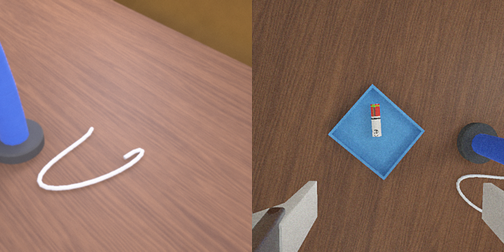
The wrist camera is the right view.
Tell me how far into the scene the tray @ <390, 139> sits, measured from the camera. Answer: Roughly 0.359 meters.
Say the depth of the battery @ <375, 119>. Answer: Roughly 0.332 meters.
How far does the tray @ <390, 139> sit from the battery @ <375, 119>? Answer: Roughly 0.057 meters.
Camera-to-pixel <368, 214> range? Answer: Roughly 0.375 meters.
